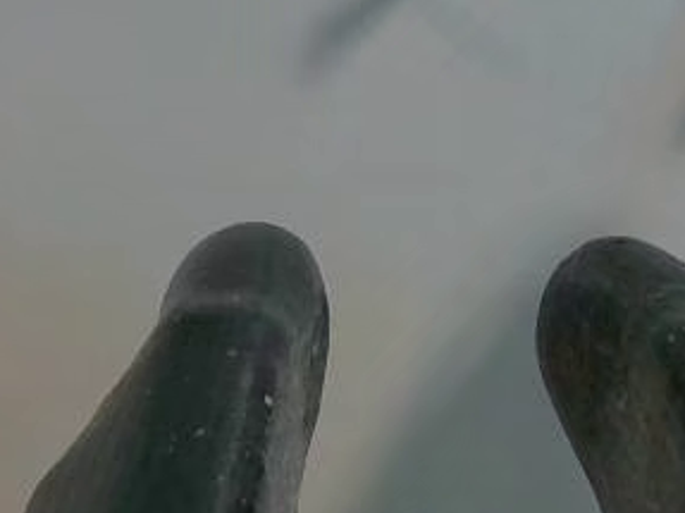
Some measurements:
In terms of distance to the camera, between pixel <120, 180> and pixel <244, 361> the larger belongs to pixel <120, 180>.
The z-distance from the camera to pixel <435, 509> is 18 cm.
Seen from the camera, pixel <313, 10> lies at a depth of 15 cm.
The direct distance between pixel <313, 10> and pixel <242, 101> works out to 2 cm.
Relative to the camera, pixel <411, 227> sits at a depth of 16 cm.
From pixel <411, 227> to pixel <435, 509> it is 5 cm.
